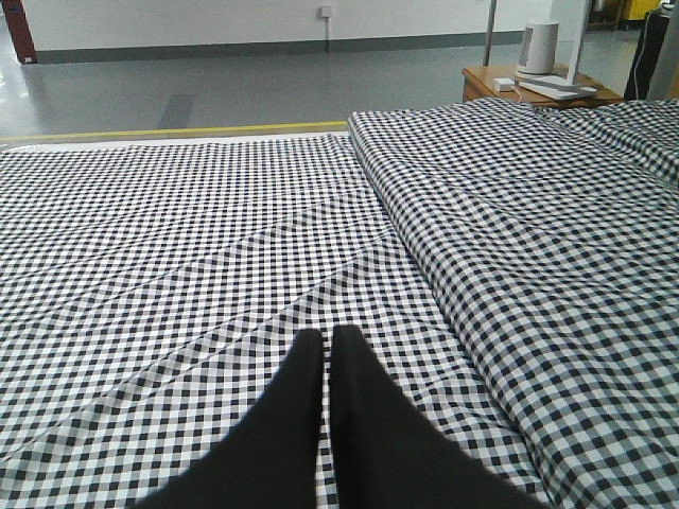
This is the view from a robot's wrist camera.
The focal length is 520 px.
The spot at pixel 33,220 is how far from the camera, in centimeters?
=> 108.6 cm from the camera.
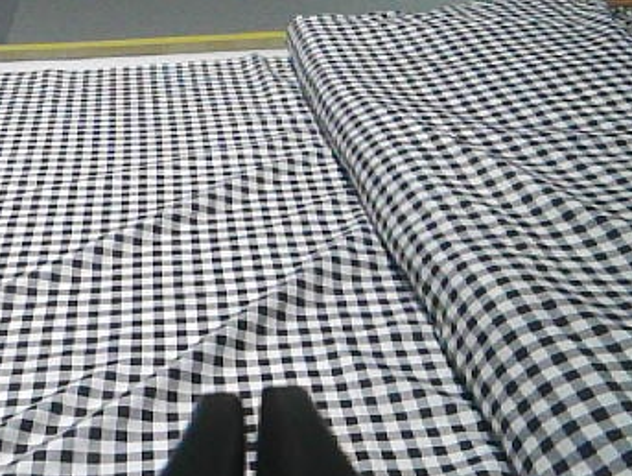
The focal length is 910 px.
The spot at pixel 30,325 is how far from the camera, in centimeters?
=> 84.3 cm from the camera.
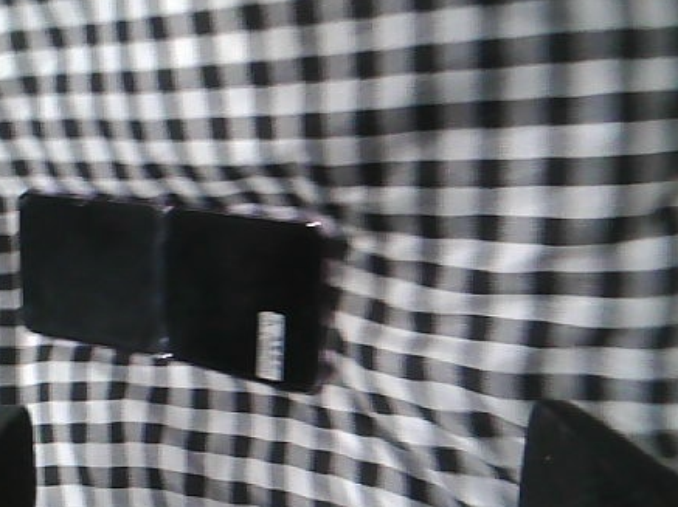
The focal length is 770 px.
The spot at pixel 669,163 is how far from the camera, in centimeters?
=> 26.0 cm from the camera.
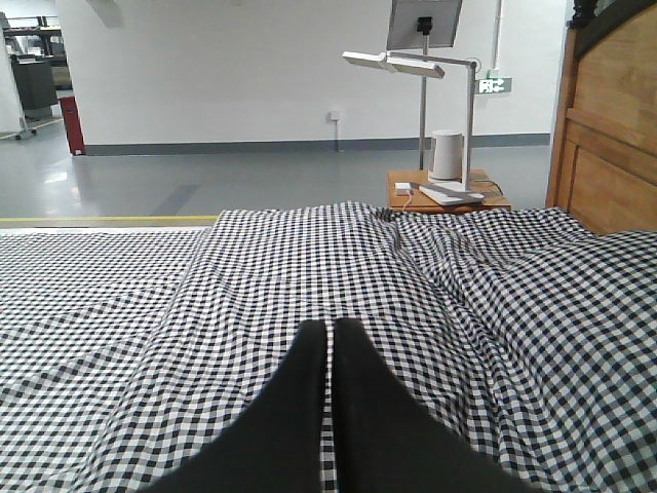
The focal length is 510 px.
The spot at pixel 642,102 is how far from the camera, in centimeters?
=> 105.1 cm from the camera.
